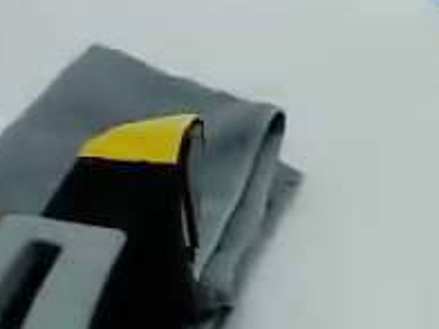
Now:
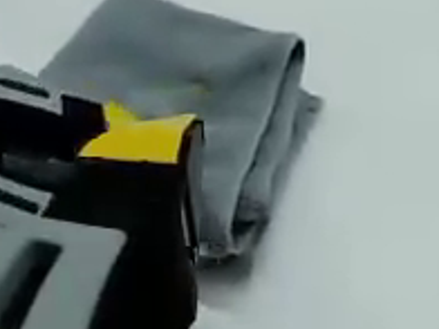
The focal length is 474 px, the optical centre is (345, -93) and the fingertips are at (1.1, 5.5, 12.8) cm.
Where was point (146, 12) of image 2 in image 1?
[119, 73]
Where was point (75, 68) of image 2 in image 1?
[43, 129]
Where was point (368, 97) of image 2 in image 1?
[354, 149]
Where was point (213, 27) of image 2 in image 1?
[189, 94]
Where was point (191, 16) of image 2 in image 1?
[166, 81]
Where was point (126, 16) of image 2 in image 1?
[98, 77]
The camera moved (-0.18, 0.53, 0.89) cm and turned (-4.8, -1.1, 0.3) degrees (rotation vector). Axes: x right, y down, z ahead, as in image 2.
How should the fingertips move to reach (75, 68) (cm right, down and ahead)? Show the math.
Match in image 1: (43, 129)
Lens distortion: too large to triangulate
Estimated depth ≈ 27.9 cm
Right of the camera ≈ -18.9 cm
Down from the camera ≈ 11.3 cm
Offset = (right, down, depth) - fingertips = (-18.9, 11.3, 27.9) - (1.1, 5.5, 12.8) = (-20.0, 5.8, 15.1) cm
Between the fingers? no
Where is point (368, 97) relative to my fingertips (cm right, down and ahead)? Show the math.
Match in image 1: (354, 149)
Lens distortion: too large to triangulate
Estimated depth ≈ 34.6 cm
Right of the camera ≈ 1.8 cm
Down from the camera ≈ 14.8 cm
Offset = (right, down, depth) - fingertips = (1.8, 14.8, 34.6) - (1.1, 5.5, 12.8) = (0.7, 9.3, 21.8) cm
Between the fingers? no
